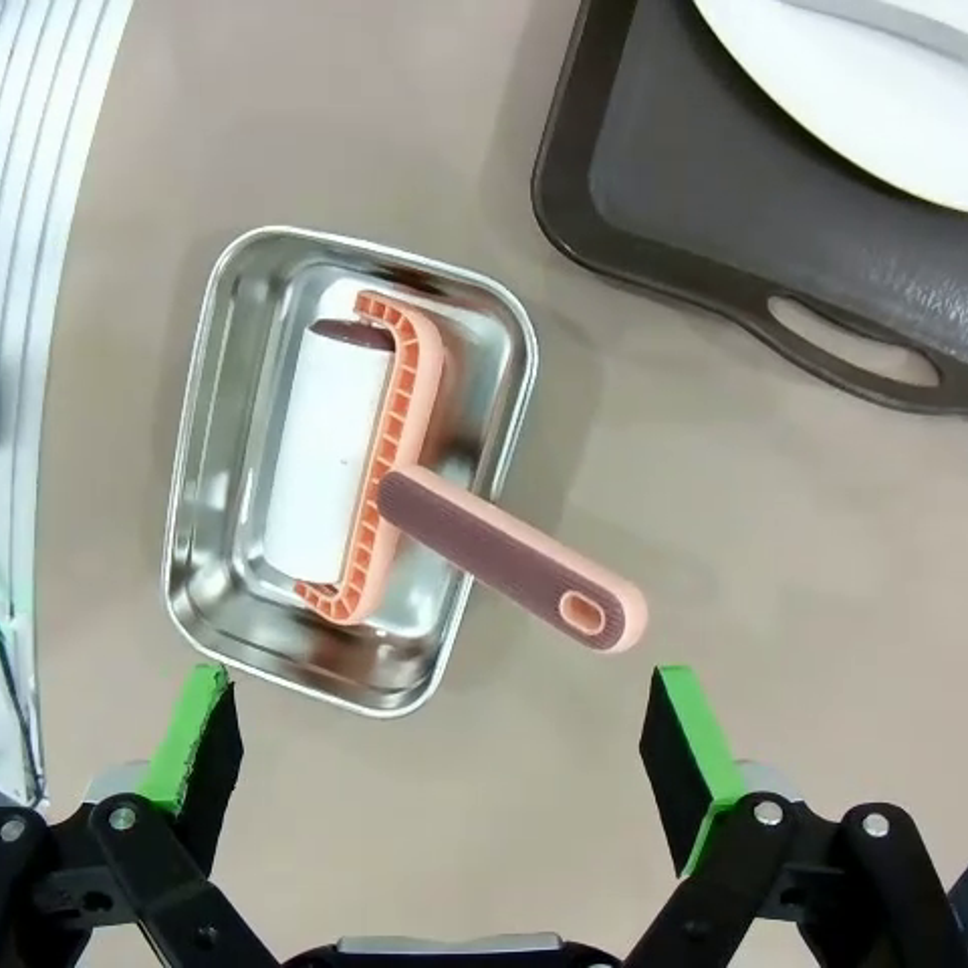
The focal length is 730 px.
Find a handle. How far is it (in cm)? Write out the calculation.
Location: (509, 555)
Edge pixels: (494, 587), (529, 526)
Apparent size = sqrt((529 - 494)**2 + (587 - 526)**2) = 70 px
Physical size ~ 2.3 cm
Distance = focal length * physical size / apparent size = 730 * 2.3 / 70 = 24.0 cm
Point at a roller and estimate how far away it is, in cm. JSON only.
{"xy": [351, 485], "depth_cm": 28.2}
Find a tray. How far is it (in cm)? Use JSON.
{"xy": [680, 186], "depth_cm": 27.0}
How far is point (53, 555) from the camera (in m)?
0.38
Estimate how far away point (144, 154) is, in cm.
30.3
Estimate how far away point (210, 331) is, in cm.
26.6
